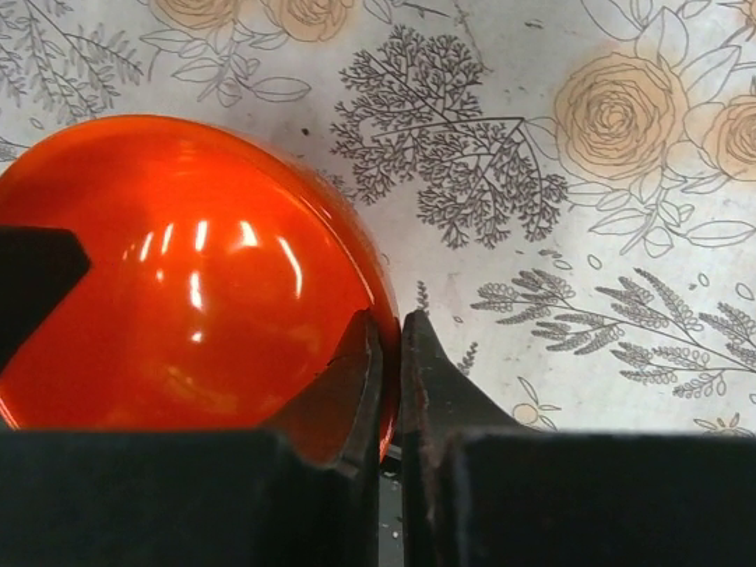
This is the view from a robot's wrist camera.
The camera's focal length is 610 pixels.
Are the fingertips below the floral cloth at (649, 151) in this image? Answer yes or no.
yes

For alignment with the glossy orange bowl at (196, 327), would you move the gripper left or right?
left

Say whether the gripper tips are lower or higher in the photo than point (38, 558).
higher

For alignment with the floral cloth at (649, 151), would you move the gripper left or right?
right

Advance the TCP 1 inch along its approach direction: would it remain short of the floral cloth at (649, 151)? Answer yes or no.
yes

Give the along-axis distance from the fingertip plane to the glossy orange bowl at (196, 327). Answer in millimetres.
9 millimetres

